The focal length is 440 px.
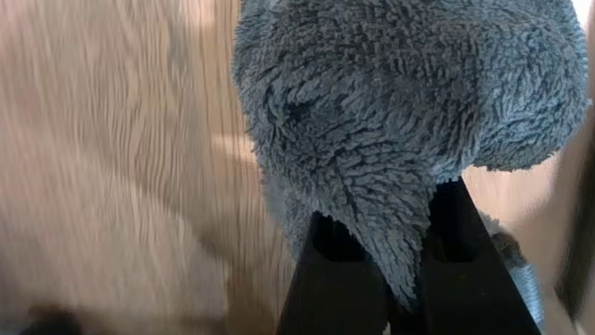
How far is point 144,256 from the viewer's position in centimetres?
50.3

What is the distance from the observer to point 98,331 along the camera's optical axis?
555 millimetres

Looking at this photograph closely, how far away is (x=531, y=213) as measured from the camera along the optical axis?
454mm

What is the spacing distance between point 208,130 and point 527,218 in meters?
0.345

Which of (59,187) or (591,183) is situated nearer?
(591,183)

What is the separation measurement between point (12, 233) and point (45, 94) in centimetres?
16.9

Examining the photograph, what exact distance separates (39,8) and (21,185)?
0.182m

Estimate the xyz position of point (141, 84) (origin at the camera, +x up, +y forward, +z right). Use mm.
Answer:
(77, 417, -144)

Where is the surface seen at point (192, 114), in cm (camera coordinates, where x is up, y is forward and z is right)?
(5.1, 42.6, -10.0)

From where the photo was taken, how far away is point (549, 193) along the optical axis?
0.442 m

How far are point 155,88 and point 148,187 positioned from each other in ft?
0.346

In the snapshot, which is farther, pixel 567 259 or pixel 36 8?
pixel 567 259

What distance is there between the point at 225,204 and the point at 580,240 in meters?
0.365

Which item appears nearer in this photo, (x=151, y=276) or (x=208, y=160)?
(x=208, y=160)

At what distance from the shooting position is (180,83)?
414 mm

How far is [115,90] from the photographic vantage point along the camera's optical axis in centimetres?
42.1

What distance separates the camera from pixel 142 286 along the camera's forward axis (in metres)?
0.521

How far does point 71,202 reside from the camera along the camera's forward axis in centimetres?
47.9

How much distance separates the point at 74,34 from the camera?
1.315 feet

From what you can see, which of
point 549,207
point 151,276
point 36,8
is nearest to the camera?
point 36,8

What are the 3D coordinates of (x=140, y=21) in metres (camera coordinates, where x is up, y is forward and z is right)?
(0.129, 0.392, -0.138)

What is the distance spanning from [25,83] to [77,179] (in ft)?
0.336

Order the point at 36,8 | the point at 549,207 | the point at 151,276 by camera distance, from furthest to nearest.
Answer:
the point at 151,276, the point at 549,207, the point at 36,8
